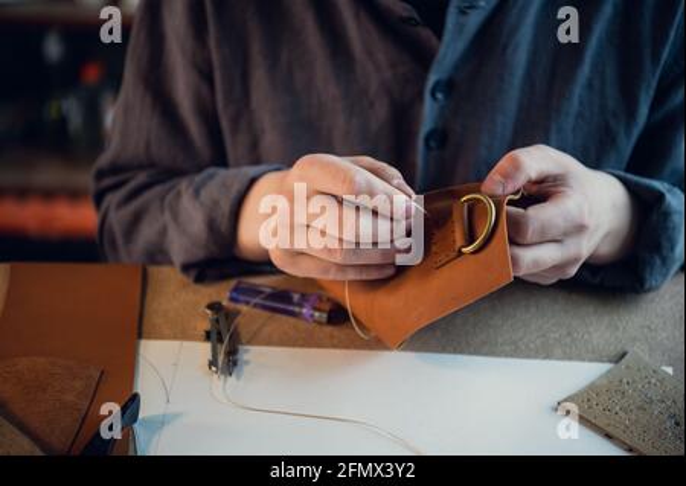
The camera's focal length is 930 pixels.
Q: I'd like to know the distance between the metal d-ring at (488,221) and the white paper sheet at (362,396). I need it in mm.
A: 152
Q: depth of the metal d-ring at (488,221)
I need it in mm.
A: 547
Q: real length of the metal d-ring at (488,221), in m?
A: 0.034
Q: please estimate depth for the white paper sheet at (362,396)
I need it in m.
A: 0.615
